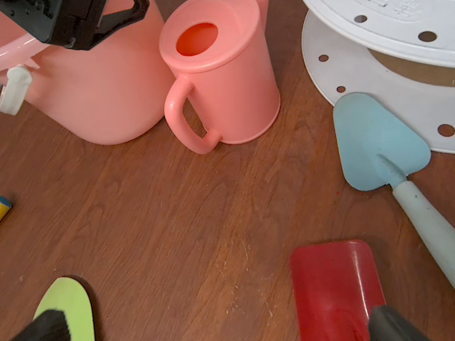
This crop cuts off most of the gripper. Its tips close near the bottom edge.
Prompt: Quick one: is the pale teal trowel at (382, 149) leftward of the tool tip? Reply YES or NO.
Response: NO

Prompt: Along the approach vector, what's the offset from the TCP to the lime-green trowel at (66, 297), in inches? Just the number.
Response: 6.4

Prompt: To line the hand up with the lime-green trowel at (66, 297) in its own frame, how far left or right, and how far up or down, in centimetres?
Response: left 16.0, down 18.6

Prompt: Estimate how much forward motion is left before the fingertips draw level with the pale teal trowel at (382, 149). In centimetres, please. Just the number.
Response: 19.3

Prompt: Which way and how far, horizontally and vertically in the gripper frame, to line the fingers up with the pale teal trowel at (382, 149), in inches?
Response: right 5.7, down 1.6

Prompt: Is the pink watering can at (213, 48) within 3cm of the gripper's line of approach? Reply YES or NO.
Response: NO

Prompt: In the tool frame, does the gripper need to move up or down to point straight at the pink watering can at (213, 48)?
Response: up

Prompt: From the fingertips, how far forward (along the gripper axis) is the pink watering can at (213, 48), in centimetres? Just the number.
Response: 20.7

